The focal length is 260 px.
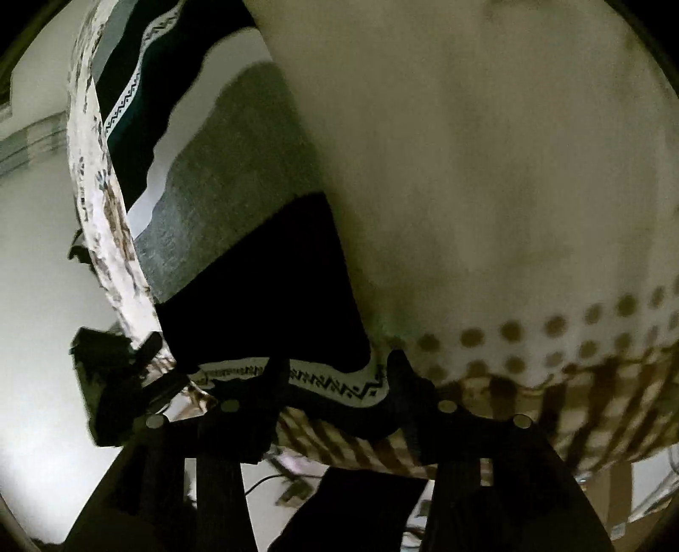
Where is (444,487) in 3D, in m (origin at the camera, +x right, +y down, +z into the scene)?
(0.029, 0.055, 0.054)

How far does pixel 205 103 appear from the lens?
100 millimetres

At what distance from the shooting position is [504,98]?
0.05 meters

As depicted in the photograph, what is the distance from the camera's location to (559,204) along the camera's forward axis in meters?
0.06

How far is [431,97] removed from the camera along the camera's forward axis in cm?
6.2

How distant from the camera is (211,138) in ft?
0.36

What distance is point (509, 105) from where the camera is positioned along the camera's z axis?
0.170ft

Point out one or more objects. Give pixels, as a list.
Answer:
- blurred cream dotted fabric (488, 191)
- brown-and-cream checked cloth (360, 454)

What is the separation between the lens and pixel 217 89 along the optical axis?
0.09 meters

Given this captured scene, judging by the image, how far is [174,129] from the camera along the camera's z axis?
118 millimetres
